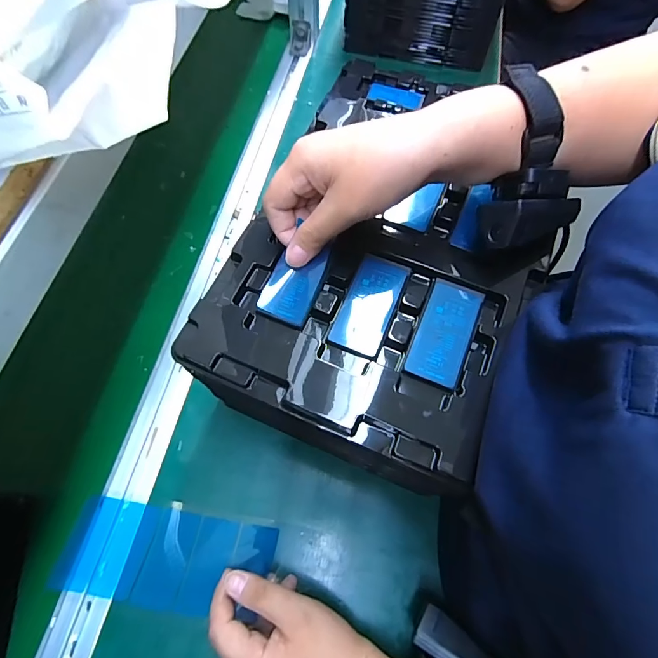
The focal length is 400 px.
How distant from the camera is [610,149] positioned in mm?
256

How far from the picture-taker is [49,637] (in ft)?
1.090

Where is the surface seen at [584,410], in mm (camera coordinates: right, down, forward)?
(105, 34, 164)

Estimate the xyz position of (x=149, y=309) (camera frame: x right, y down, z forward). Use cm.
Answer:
(-20.3, -2.2, 45.1)

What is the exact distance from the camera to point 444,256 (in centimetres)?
29.8

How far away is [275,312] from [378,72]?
47.9cm

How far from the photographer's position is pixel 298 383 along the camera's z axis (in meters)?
0.251

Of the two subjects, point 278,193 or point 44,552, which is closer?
point 278,193

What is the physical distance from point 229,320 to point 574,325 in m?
0.203

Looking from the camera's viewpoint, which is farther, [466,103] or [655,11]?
[655,11]

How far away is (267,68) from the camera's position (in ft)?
2.106

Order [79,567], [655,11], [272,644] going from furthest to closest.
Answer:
1. [655,11]
2. [79,567]
3. [272,644]

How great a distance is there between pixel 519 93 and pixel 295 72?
508mm

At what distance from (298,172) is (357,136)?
4.2cm

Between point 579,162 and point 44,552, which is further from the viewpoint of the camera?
point 44,552

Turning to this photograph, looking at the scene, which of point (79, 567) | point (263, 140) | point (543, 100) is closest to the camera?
point (543, 100)

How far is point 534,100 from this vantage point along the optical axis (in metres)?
0.240

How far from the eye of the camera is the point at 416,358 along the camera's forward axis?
0.266m

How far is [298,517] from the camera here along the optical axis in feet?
1.194

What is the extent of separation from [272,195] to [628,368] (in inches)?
8.36

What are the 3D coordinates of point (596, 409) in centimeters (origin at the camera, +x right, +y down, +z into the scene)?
(10.6, 3.2, 15.8)

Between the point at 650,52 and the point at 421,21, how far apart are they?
0.456m

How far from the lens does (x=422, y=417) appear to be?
24.5 centimetres
